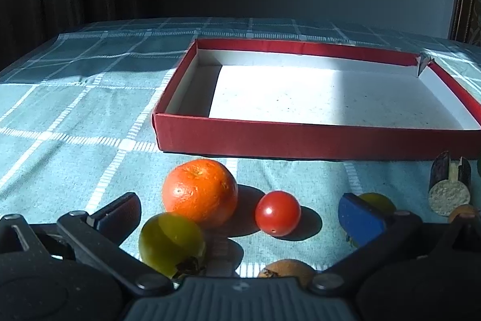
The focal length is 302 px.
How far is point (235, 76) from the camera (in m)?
0.346
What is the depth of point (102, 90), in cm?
31.6
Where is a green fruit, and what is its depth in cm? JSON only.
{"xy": [170, 239], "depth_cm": 13.1}
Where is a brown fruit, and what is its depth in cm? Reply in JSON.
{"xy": [286, 269], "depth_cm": 12.0}
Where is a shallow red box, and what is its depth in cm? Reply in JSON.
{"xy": [325, 141], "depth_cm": 21.2}
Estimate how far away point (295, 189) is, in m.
0.200
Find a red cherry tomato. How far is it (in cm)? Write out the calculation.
Pixel: (278, 213)
Endpoints: (257, 203), (298, 224)
Size in pixels = √((298 - 257)² + (224 - 203)²) = 46 px
Real size ≈ 2.6 cm
Depth = focal length × real size / size in pixels = 302 × 2.6 / 46 = 17.1 cm
